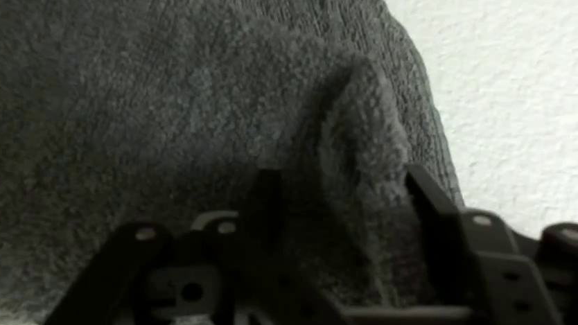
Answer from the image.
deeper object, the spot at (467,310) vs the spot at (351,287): The spot at (351,287).
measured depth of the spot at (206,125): 7.0 inches.
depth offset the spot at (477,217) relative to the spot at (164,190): -1.3 inches.
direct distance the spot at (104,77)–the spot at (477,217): 5.2 inches.
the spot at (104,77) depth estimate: 7.1 inches.
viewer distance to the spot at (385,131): 6.2 inches.
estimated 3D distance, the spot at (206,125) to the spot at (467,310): 4.2 inches.
